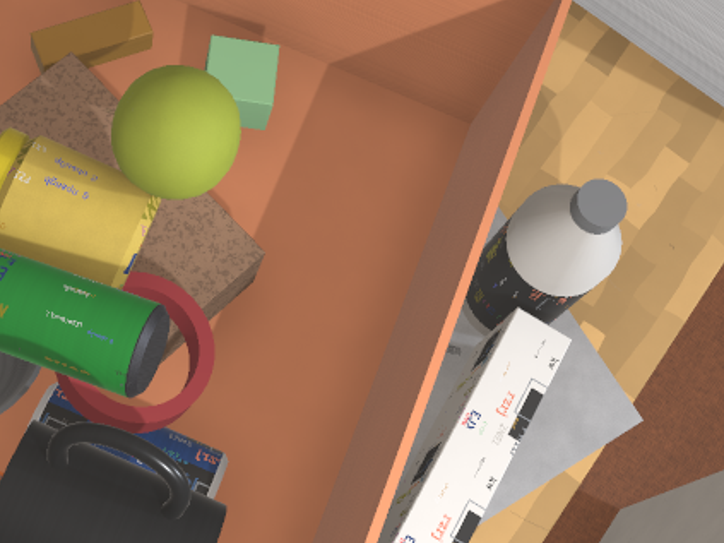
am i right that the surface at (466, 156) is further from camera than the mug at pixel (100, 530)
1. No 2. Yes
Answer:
2. Yes
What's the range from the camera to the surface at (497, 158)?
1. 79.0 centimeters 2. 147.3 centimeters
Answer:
1. 79.0 centimeters
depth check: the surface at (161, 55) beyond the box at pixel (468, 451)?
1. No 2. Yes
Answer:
2. Yes
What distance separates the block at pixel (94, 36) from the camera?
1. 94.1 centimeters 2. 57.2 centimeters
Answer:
1. 94.1 centimeters
